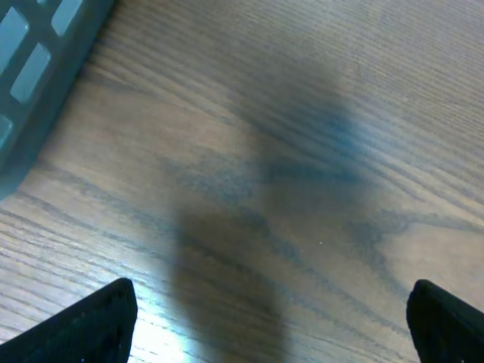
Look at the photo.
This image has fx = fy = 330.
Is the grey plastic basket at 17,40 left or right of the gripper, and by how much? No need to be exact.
For the grey plastic basket at 17,40: 4 in left.
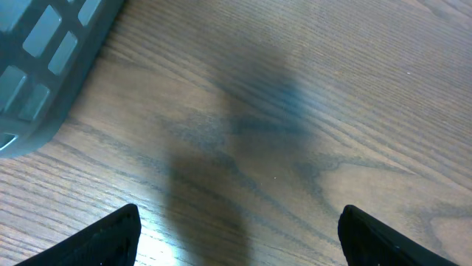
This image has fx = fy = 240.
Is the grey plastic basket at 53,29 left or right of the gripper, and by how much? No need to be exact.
For the grey plastic basket at 53,29: 4 in left.
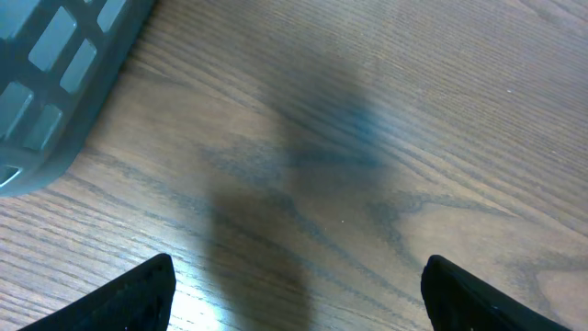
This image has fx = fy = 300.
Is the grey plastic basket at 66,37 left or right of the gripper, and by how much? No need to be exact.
For the grey plastic basket at 66,37: 4 in left.
